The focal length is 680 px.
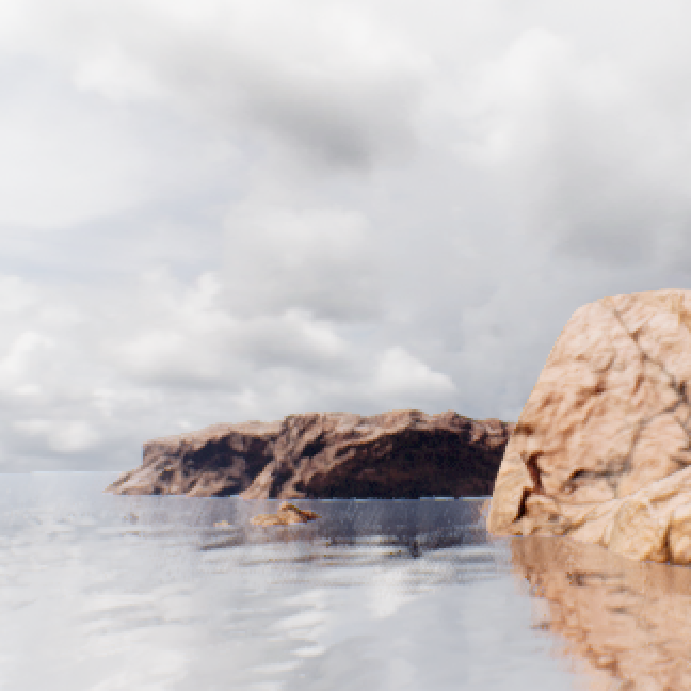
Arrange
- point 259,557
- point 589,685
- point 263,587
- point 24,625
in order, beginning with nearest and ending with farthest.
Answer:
point 589,685, point 24,625, point 263,587, point 259,557

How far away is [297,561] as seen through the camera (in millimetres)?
56874

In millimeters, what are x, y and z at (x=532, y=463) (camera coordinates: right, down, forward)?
(21988, 12968, 79288)

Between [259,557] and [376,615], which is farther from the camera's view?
[259,557]

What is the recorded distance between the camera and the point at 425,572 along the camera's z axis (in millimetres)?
50093

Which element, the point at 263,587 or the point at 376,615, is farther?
the point at 263,587

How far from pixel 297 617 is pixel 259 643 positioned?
16.6ft

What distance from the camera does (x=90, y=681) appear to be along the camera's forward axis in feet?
95.5

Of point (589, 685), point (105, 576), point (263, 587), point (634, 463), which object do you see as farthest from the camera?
point (634, 463)

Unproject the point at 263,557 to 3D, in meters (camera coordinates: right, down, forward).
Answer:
(-5.76, 16.15, 59.99)

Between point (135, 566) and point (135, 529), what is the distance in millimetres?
28867

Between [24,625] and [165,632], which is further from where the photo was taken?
[24,625]

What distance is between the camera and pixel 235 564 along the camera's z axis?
56913 mm

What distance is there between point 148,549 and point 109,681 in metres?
39.7

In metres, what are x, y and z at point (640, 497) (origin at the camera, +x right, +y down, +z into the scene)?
(24.48, 12.10, 55.73)

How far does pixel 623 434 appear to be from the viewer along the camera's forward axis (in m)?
76.0

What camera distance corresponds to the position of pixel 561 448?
79.3m

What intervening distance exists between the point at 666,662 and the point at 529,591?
580 inches

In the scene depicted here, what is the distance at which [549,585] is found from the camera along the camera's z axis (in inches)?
1722

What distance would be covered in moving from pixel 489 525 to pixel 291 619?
41.5 metres

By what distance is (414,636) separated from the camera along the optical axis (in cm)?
3318

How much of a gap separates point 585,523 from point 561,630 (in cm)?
3613

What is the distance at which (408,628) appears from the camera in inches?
1369
